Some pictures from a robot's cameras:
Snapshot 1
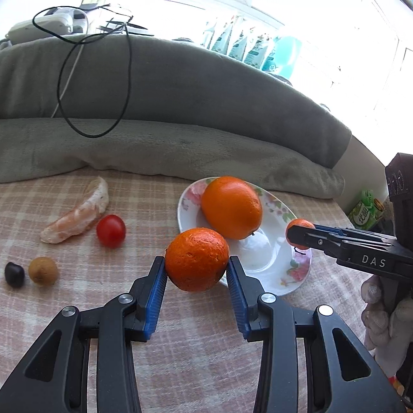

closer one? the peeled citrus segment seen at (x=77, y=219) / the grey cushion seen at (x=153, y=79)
peeled citrus segment

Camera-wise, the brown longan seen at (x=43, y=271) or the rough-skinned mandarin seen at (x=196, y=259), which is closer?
rough-skinned mandarin

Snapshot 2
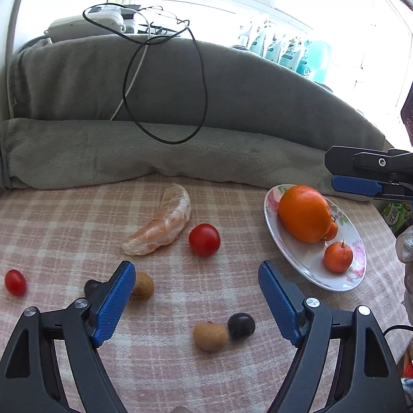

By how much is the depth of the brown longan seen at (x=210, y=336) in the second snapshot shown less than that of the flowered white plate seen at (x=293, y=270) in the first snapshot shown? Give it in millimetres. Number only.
79

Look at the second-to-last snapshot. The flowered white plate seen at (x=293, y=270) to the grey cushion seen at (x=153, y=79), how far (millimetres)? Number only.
310

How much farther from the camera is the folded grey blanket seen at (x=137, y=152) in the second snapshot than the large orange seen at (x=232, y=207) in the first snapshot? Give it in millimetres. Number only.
36

